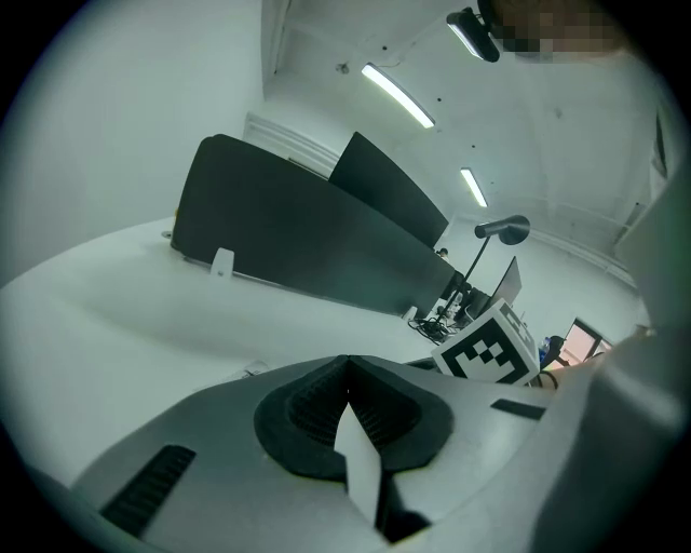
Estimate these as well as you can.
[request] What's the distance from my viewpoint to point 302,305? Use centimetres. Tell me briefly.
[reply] The depth of point 302,305 is 34.3 centimetres.
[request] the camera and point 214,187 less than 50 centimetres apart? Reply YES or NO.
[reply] YES
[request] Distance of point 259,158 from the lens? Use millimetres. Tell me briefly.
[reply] The range from the camera to point 259,158 is 228 millimetres.
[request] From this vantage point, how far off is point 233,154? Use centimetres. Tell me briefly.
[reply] From where the picture was taken, point 233,154 is about 20.9 centimetres away.
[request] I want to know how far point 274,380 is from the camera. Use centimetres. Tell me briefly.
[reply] From the lens, point 274,380 is about 6.9 centimetres away.
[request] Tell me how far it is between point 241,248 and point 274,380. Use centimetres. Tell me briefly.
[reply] The 3D distance between point 241,248 and point 274,380 comes to 29.1 centimetres.
